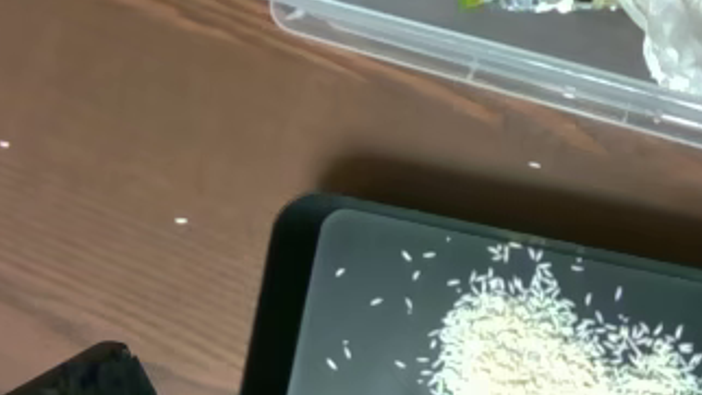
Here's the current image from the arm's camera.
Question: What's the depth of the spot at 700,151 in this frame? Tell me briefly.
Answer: The depth is 33.8 cm.

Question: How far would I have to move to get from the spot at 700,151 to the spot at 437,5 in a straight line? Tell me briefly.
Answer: ~16.0 cm

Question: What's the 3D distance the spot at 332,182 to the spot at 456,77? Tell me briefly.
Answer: 9.1 cm

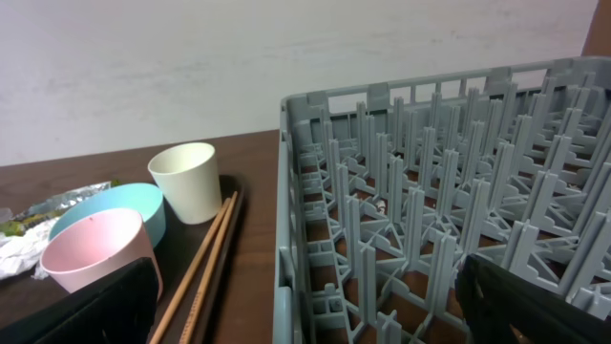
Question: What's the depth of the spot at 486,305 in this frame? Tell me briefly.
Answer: The depth is 7.9 cm.

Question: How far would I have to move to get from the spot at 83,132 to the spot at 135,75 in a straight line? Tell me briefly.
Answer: ~17.1 cm

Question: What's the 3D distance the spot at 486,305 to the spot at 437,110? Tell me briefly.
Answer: 41.7 cm

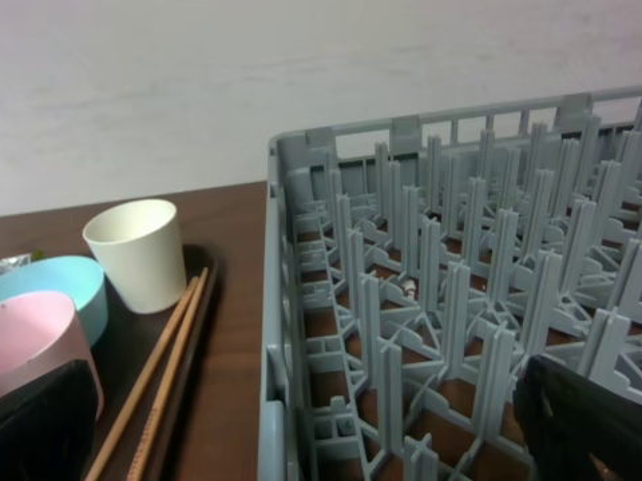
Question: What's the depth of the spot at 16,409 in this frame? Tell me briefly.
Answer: The depth is 6.6 cm.

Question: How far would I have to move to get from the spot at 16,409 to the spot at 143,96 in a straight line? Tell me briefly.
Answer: ~54.7 cm

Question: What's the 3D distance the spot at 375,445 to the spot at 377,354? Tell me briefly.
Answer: 5.3 cm

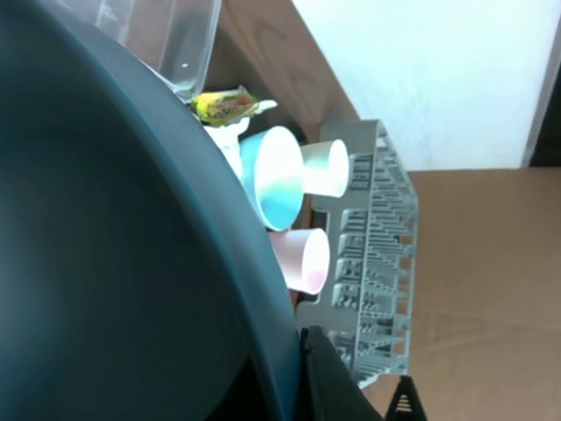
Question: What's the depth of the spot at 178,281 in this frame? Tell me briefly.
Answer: The depth is 11.2 cm.

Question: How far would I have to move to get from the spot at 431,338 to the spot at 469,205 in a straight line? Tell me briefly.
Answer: ~37.9 cm

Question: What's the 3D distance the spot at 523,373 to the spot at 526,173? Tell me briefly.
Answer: 50.9 cm

